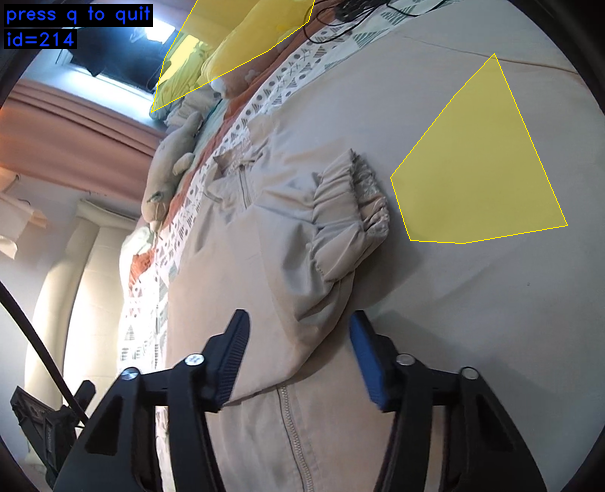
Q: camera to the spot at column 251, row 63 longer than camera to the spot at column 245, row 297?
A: yes
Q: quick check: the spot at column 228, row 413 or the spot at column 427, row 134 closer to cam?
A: the spot at column 427, row 134
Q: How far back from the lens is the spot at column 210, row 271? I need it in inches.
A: about 10.6 inches
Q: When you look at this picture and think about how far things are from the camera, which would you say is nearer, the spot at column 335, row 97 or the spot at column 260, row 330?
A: the spot at column 260, row 330
